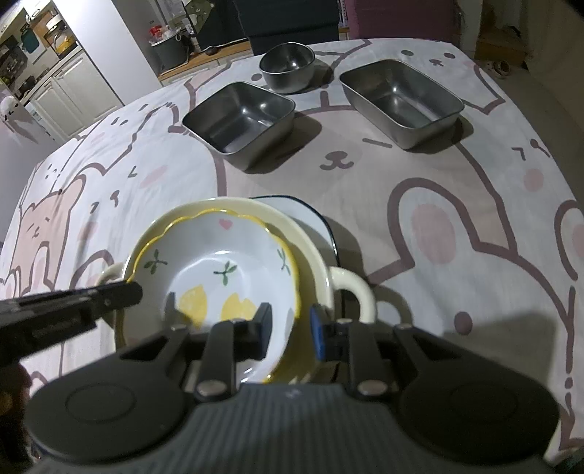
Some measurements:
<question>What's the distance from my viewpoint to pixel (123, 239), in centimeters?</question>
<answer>30.2cm</answer>
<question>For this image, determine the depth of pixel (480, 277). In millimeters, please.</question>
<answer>203mm</answer>
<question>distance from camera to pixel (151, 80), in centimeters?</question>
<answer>162.8cm</answer>
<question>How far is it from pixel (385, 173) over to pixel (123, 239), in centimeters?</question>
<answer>32.7cm</answer>
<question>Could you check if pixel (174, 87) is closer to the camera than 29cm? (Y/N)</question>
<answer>N</answer>
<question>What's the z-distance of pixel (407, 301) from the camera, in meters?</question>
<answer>0.211m</answer>
